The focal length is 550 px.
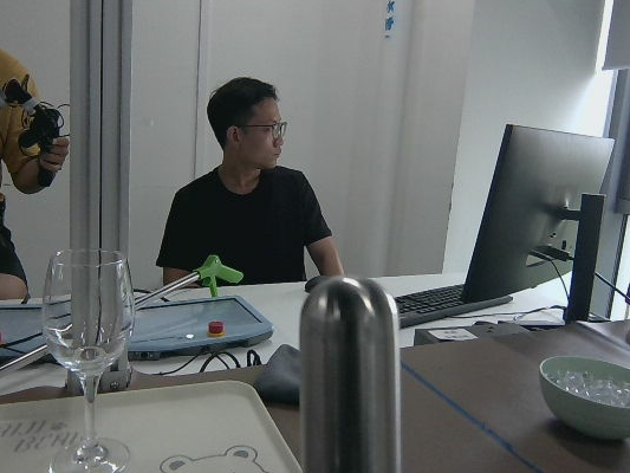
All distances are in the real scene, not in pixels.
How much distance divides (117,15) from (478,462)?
1.939ft

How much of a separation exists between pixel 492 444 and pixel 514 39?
222.0cm

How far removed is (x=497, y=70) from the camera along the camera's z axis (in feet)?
7.862

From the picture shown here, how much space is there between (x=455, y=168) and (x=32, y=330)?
1.852 m

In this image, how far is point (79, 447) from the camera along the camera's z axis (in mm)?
517

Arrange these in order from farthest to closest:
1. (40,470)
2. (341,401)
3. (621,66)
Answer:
(621,66), (40,470), (341,401)

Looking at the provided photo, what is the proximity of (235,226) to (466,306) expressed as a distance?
68.7cm

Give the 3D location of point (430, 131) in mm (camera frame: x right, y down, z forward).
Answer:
(531, -480, 2522)

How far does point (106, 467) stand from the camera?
50.0 cm

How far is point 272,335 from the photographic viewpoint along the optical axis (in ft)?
3.701

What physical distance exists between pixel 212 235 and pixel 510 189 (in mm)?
915

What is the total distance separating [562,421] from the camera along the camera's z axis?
649 millimetres

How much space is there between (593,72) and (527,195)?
6.759 ft

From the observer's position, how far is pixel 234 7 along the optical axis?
8.473 feet

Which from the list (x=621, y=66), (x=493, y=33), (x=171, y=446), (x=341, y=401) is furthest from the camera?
(x=621, y=66)

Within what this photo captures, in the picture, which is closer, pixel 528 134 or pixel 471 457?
pixel 471 457

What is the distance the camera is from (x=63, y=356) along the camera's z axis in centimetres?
46.7

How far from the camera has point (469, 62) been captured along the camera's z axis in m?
2.321

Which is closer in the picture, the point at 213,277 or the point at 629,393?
the point at 629,393

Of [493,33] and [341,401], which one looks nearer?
[341,401]

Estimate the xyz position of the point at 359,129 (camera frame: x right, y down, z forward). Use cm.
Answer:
(23.9, -57.0, 292.7)

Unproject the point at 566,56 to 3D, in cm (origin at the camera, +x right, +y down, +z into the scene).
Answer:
(117.7, -84.3, 256.8)

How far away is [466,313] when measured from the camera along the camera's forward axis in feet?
4.471
